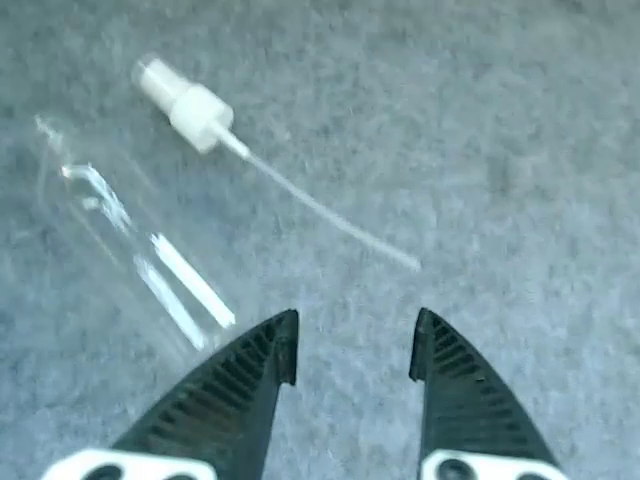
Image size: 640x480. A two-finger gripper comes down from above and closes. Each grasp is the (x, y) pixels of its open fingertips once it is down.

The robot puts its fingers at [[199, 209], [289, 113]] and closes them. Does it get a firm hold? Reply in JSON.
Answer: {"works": false, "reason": "slips"}

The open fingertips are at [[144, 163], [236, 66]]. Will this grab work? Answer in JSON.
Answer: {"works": true}

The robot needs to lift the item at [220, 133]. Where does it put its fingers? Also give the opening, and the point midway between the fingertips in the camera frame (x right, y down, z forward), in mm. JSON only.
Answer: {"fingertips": [[161, 154], [225, 80]], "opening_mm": 45, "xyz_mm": [-62, -56, 204]}

